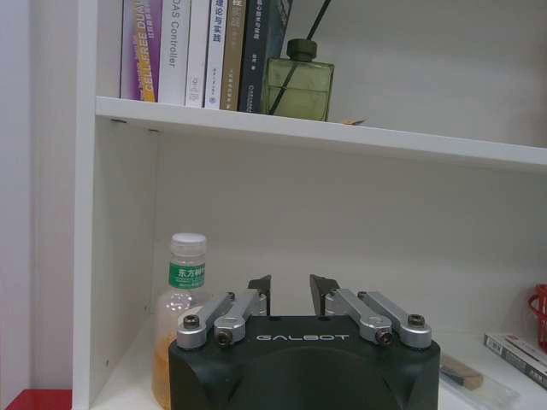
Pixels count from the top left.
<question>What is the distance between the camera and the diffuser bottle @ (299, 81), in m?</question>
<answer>Depth: 0.449 m.</answer>
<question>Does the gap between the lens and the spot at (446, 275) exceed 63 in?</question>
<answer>No.</answer>
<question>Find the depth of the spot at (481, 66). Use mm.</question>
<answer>About 592 mm.</answer>
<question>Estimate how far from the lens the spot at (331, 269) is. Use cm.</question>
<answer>Estimated at 63.1 cm.</answer>
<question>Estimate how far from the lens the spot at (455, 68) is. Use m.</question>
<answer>Somewhere near 0.590 m.</answer>
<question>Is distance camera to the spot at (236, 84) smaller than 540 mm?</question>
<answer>Yes.</answer>
